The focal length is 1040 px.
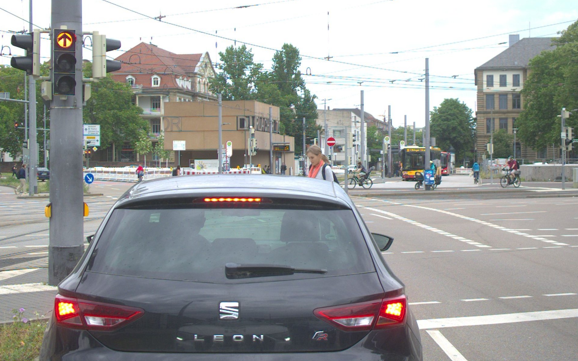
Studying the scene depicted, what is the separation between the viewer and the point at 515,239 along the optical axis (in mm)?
22733

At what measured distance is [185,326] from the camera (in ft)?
13.9

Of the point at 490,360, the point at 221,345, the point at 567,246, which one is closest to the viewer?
the point at 221,345

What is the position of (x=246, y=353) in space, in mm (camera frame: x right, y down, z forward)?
(-172, 694, 4190)

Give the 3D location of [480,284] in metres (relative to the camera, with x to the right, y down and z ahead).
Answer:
(2.57, 1.38, 13.96)

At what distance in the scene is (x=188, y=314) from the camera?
4.18 meters

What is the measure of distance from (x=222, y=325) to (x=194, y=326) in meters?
0.16

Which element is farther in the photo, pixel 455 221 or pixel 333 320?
pixel 455 221

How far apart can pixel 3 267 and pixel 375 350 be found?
12543 mm

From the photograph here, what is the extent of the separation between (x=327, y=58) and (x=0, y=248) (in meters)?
20.6

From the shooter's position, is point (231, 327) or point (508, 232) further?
point (508, 232)

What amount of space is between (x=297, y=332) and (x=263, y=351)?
0.52 ft

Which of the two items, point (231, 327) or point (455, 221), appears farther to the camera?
point (455, 221)

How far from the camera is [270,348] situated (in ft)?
13.8

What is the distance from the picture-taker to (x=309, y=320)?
13.8 ft

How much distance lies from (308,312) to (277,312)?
0.13m

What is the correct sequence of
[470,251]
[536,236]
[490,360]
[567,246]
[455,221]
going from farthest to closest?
[455,221]
[536,236]
[567,246]
[470,251]
[490,360]

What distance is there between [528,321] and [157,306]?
7.01m

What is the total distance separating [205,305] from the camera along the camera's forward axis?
4.27m

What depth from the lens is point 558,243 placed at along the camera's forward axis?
2184 centimetres

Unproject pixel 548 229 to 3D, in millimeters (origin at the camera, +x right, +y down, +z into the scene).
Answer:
(6425, 1215, 25738)

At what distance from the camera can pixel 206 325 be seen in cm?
415

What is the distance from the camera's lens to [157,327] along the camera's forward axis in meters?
4.18
